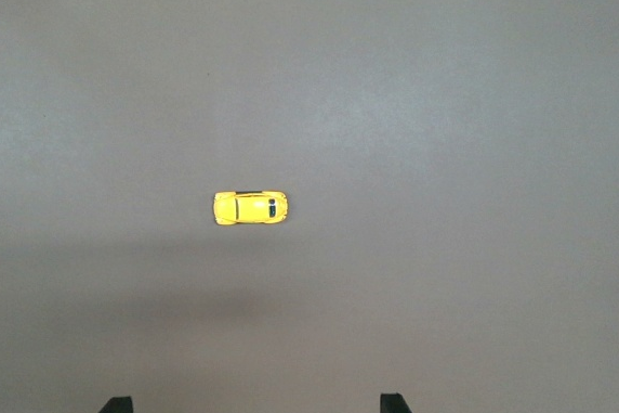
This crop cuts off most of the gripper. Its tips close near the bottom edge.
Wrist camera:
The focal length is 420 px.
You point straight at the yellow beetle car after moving 0.056 m left and 0.069 m up.
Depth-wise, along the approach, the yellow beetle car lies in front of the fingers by 0.423 m.
